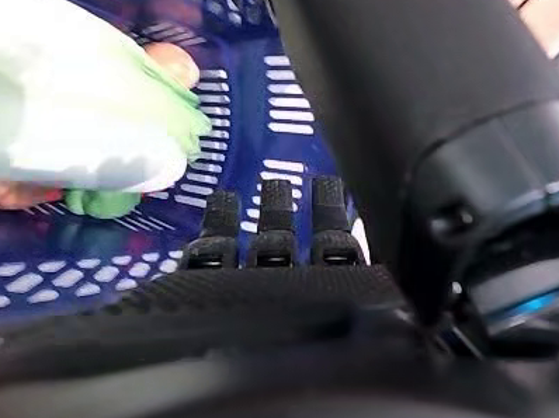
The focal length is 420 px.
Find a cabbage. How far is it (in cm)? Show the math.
Pixel: (31, 96)
Opposite edges: (15, 180), (35, 84)
Apparent size = √((35 − 15)² + (180 − 84)²) = 98 px
Real size ≈ 8.3 cm
Depth = focal length × real size / apparent size = 420 × 8.3 / 98 = 35.6 cm
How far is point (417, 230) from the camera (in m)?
0.05
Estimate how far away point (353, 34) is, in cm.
6.0
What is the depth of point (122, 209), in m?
0.43
